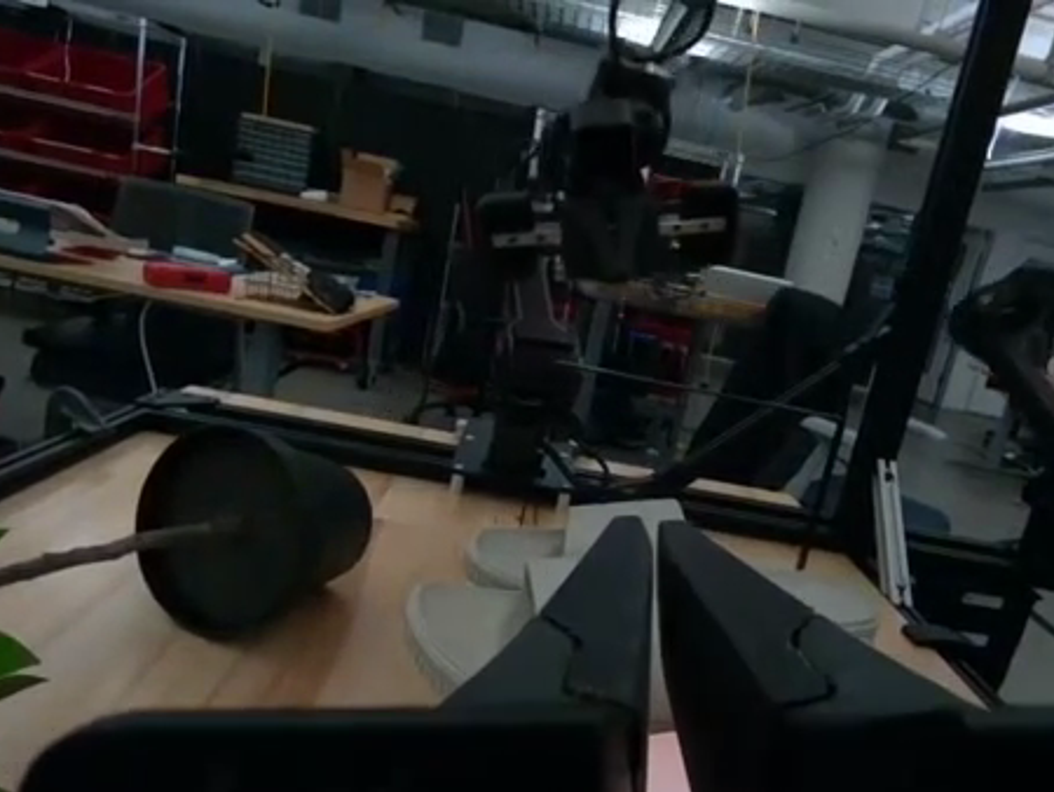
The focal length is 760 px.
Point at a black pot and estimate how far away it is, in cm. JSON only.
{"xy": [228, 582], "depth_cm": 44.4}
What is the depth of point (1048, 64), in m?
4.146
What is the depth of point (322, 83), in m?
4.177
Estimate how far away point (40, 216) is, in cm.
211.8
